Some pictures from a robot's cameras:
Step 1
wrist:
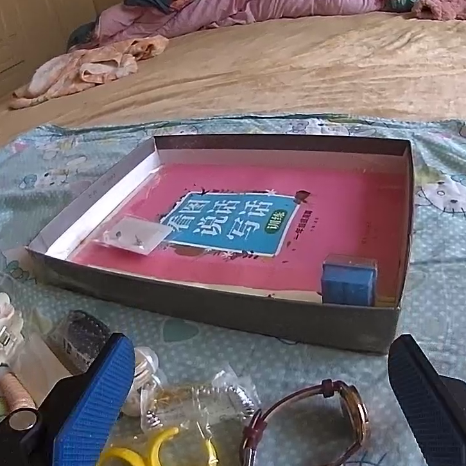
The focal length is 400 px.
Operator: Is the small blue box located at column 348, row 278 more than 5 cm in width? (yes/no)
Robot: no
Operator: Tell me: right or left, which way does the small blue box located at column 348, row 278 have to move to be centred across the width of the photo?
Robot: left
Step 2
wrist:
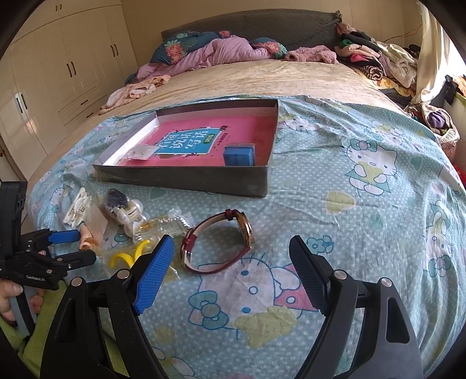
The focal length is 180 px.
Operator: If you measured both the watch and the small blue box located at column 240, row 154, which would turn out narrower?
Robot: the small blue box
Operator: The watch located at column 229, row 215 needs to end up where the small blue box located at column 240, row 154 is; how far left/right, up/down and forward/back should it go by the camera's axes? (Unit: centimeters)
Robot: 1.1 cm to the right, then 5.9 cm up, then 0.9 cm forward
